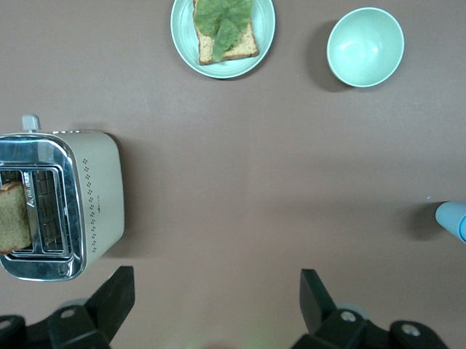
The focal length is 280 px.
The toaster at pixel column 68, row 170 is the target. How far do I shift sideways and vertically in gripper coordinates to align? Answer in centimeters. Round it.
25 left, 5 up
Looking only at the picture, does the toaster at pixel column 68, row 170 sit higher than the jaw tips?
yes
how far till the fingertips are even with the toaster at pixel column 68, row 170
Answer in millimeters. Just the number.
279
